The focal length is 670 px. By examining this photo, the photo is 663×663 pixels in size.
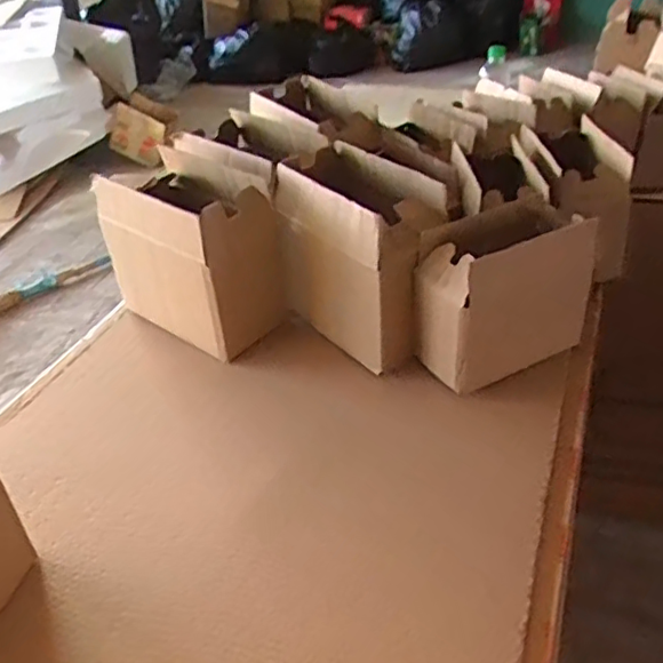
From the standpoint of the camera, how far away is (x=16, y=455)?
0.79 metres

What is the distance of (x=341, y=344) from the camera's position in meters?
0.93

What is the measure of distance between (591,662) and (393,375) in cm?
76.5

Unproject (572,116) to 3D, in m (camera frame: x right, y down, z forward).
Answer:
(0.431, -0.386, 1.204)

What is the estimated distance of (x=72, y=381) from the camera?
0.91 m

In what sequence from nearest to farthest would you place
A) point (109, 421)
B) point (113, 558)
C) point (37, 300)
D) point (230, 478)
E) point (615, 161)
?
point (113, 558)
point (230, 478)
point (109, 421)
point (615, 161)
point (37, 300)

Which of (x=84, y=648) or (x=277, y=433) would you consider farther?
(x=277, y=433)

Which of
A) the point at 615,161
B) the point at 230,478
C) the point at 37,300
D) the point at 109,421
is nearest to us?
the point at 230,478

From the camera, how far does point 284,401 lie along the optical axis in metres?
0.84

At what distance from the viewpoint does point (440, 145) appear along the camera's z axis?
1.14 meters

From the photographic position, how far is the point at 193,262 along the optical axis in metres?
0.85

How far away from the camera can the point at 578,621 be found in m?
1.30

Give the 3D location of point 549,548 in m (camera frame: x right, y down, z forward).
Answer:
(0.211, 0.210, 0.651)

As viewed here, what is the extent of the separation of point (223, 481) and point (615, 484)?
1.14 metres

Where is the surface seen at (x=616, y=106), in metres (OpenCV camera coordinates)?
(0.573, -0.451, 1.352)

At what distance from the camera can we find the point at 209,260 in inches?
32.90

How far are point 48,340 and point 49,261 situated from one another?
45.1 centimetres

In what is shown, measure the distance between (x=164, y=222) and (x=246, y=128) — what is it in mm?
348

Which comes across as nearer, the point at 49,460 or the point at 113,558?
the point at 113,558

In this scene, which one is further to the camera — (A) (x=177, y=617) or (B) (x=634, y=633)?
(B) (x=634, y=633)

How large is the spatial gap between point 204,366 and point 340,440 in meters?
0.24

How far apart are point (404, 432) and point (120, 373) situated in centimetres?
40.0

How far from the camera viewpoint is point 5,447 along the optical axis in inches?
31.59
